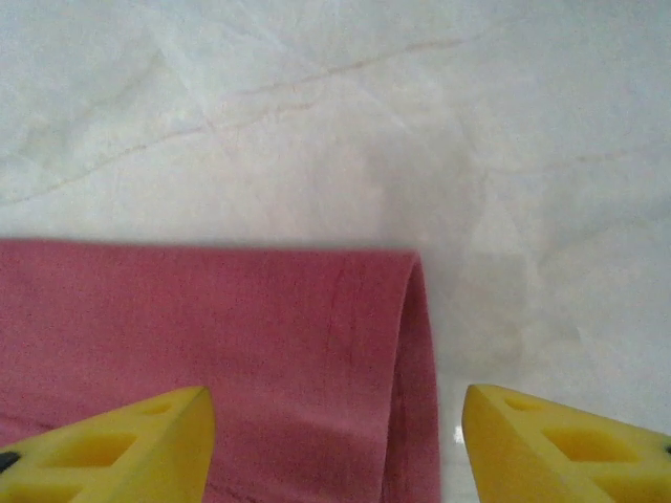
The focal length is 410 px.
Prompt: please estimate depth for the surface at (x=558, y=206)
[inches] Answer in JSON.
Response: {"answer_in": 4.1}

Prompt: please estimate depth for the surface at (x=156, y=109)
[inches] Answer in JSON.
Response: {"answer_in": 4.7}

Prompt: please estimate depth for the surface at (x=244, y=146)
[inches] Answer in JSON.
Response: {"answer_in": 4.6}

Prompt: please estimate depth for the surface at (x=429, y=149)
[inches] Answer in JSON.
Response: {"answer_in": 4.3}

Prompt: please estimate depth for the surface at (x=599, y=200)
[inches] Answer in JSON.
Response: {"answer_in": 4.0}

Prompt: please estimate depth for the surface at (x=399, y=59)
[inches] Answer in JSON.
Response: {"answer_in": 4.1}

